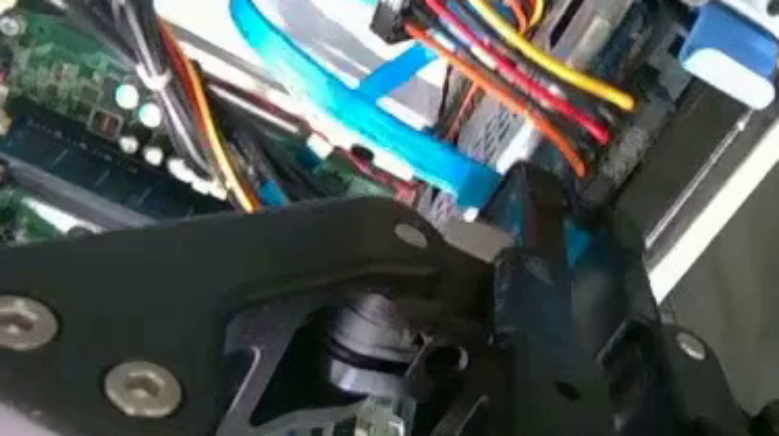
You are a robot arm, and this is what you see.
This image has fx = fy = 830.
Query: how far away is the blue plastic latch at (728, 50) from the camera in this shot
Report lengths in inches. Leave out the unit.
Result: 5
